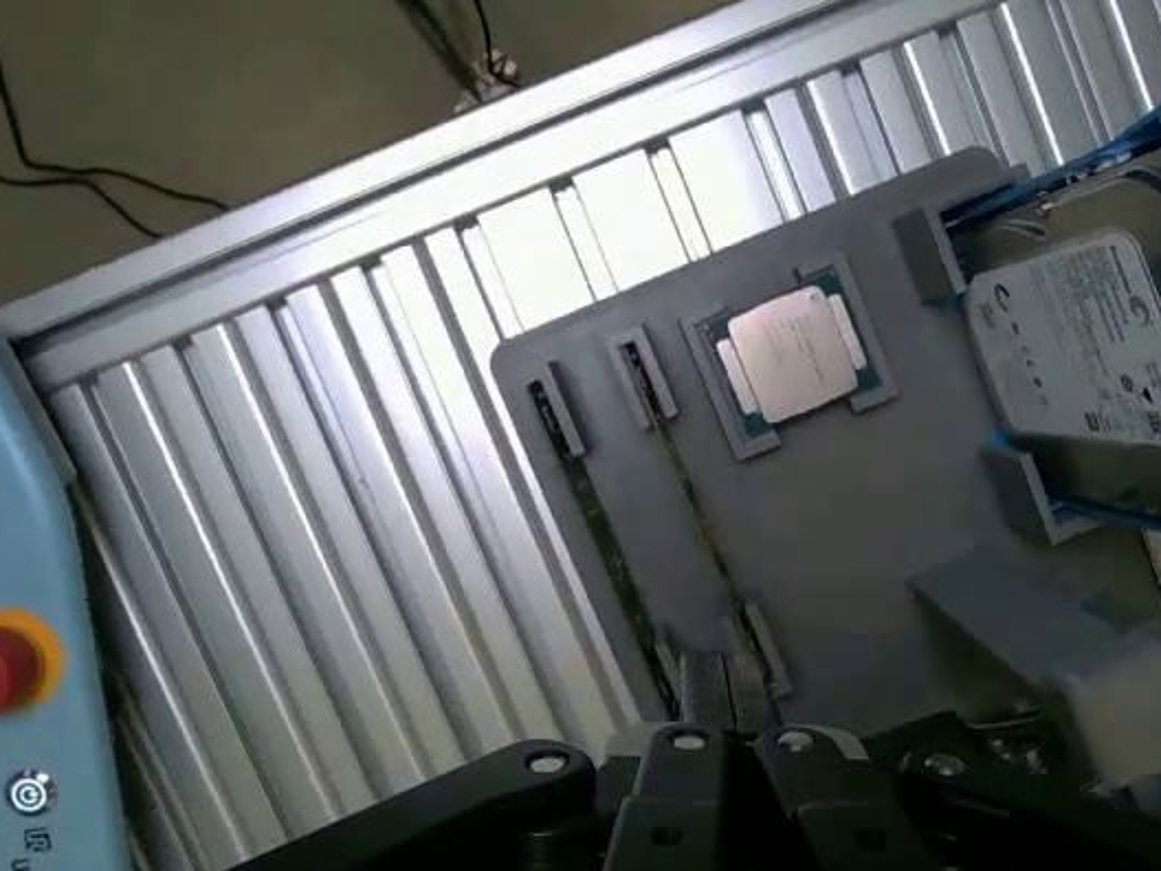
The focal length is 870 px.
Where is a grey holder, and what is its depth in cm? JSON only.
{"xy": [878, 557], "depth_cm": 33.3}
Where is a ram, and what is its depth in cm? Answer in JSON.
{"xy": [607, 537], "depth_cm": 32.8}
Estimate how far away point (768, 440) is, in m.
0.320
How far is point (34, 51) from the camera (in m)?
1.136
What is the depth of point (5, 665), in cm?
28.6
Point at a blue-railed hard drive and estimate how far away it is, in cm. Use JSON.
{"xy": [1120, 357], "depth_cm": 23.2}
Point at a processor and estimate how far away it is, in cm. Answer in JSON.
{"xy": [801, 357], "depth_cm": 31.4}
